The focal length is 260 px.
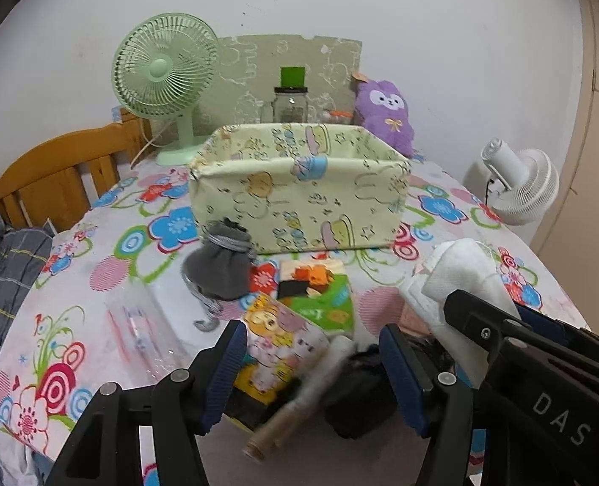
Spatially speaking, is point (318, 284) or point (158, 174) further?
point (158, 174)

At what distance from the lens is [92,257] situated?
250 mm

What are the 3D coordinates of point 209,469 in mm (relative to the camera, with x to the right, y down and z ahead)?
(-55, 130, 101)

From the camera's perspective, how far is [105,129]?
1.713 feet

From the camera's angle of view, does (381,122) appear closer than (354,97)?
Yes

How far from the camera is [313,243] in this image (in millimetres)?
251

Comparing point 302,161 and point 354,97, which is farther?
point 354,97

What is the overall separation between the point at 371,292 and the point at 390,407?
11.7cm

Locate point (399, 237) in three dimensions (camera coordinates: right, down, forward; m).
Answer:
(0.115, -0.007, 0.287)

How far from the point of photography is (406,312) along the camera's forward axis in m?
0.192

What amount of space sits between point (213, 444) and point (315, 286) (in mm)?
135

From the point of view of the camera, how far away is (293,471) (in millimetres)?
105

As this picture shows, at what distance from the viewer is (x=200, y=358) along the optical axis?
0.083 meters

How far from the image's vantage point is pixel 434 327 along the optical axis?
0.407 feet

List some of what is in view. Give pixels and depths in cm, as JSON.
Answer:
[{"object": "cartoon packet", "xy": [282, 342], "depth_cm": 13.8}, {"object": "grey pouch", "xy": [219, 264], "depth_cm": 19.0}, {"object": "cardboard roll", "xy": [295, 410], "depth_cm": 11.6}, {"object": "green packet", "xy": [320, 292], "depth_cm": 19.2}]

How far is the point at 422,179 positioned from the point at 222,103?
0.514 m

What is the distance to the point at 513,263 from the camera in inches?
9.95

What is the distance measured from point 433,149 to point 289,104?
0.495 metres
